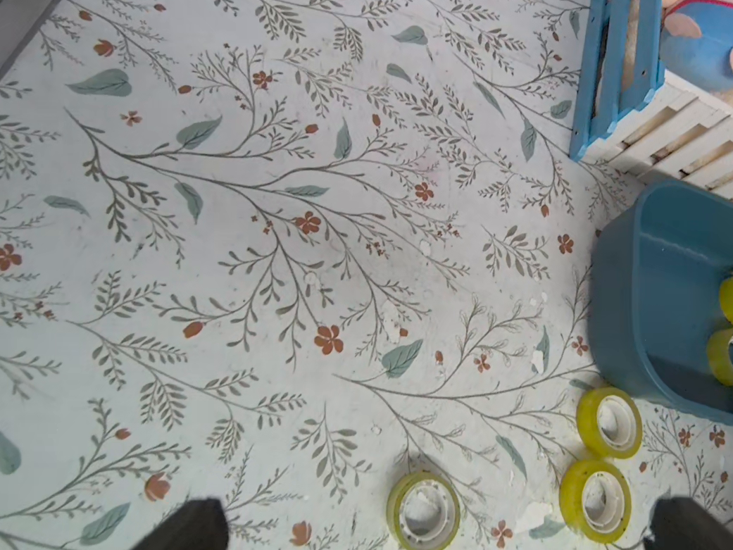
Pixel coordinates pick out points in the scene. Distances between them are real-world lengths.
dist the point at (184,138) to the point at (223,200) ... 5 centimeters
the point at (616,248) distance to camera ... 34 centimeters
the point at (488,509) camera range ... 31 centimeters
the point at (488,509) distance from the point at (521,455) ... 4 centimeters
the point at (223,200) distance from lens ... 32 centimeters
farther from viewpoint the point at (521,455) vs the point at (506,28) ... the point at (506,28)
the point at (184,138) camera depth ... 33 centimeters
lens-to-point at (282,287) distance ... 32 centimeters
